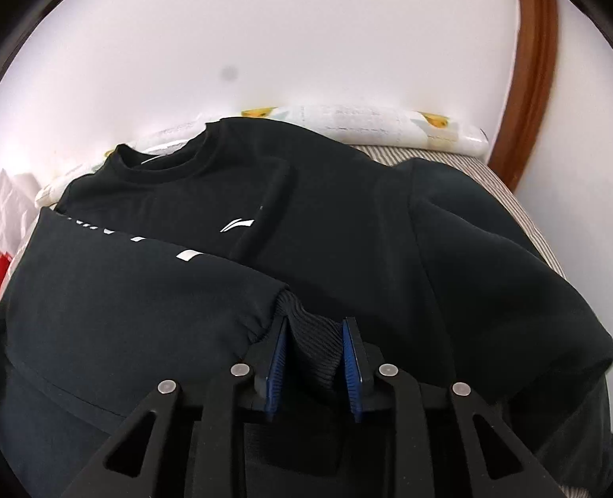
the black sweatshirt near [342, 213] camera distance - 19 centimetres
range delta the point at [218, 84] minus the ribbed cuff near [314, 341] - 16 centimetres
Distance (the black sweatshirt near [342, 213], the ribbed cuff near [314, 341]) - 11 centimetres
